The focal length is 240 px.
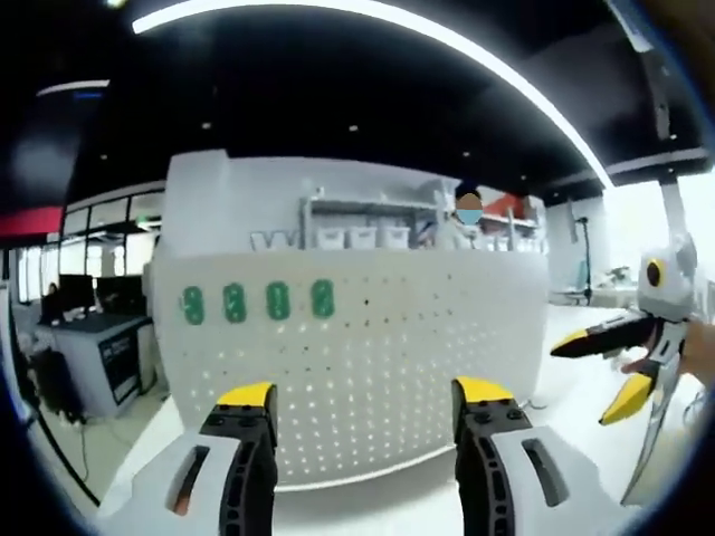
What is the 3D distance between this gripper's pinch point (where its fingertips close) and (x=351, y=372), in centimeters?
17.3

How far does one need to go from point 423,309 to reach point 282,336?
0.186 m

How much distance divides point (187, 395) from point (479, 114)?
3129 mm

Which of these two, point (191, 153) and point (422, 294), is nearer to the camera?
point (422, 294)

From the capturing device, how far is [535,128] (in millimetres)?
2088

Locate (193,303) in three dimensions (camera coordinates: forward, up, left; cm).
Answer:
(22.1, -3.5, 19.0)

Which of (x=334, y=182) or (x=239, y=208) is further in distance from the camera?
(x=334, y=182)

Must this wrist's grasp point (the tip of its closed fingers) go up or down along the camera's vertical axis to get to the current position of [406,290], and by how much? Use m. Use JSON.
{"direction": "up", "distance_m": 0.027}

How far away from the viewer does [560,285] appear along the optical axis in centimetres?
351.8

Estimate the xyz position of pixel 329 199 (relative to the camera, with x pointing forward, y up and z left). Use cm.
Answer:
(217.4, 69.9, 30.4)

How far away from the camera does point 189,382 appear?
8.44 inches

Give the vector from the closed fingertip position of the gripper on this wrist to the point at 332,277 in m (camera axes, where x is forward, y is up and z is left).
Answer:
(0.149, 0.045, 0.030)

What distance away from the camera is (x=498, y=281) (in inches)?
14.30

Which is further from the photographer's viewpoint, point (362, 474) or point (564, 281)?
point (564, 281)

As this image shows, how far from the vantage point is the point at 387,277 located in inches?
11.61

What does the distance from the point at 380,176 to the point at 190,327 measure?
10.205 feet

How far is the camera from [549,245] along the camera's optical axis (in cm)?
381.2

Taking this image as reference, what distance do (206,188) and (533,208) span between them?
552.7 cm

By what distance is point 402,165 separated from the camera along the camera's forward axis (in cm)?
303.1

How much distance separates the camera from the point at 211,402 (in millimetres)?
223

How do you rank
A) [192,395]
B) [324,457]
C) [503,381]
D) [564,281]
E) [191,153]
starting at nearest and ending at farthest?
[192,395] → [324,457] → [503,381] → [191,153] → [564,281]

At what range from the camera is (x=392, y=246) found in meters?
2.309

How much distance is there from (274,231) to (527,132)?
3561 millimetres

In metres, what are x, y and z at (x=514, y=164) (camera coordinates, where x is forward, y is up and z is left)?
(2.963, 1.749, -2.482)

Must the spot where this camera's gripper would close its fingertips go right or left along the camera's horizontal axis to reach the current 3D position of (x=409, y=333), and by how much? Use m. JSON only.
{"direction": "right", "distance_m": 0.067}

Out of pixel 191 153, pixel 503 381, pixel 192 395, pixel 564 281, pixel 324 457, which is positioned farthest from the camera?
pixel 564 281

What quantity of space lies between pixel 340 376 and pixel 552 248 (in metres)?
5.325
